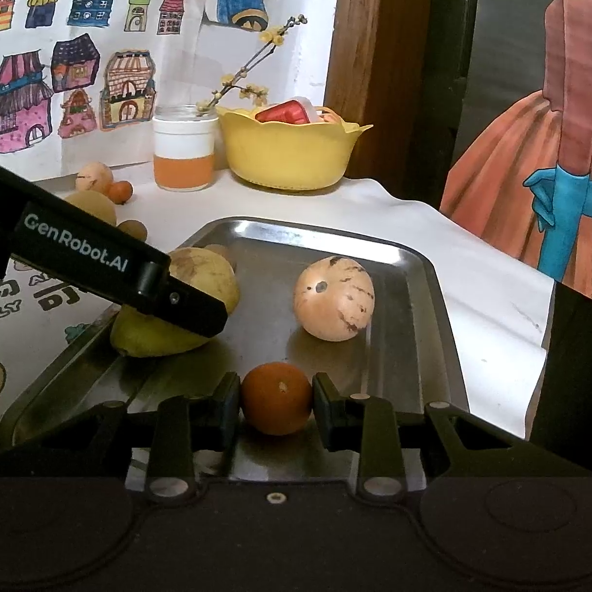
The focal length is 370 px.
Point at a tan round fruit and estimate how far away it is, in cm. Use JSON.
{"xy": [333, 291], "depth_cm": 20.2}
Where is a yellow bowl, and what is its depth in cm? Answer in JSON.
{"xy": [292, 157], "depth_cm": 42.3}
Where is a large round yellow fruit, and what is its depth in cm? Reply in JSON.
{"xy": [138, 335], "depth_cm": 17.0}
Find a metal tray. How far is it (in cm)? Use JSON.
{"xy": [403, 359], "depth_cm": 21.2}
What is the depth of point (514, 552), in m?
0.034
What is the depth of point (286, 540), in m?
0.044
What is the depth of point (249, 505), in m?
0.052
